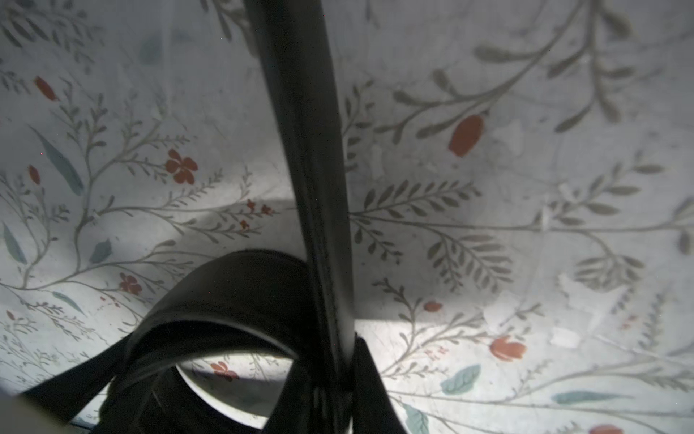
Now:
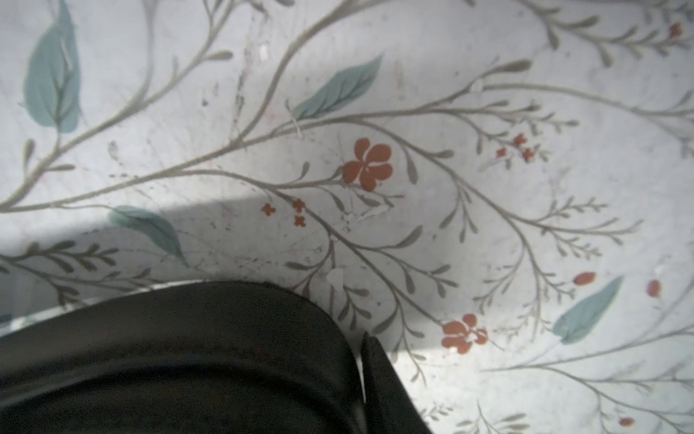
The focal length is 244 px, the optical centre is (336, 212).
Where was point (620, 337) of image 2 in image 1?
out of view
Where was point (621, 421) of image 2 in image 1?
out of view
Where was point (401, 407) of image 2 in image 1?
on the gripper
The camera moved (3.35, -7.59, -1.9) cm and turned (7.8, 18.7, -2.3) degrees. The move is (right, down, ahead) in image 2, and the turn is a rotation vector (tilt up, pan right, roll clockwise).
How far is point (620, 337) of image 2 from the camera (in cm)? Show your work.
In image 1: out of view, so can't triangulate
Estimated depth ~ 10.3 cm
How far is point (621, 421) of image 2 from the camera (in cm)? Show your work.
In image 1: out of view, so can't triangulate
Estimated depth ~ 11.8 cm
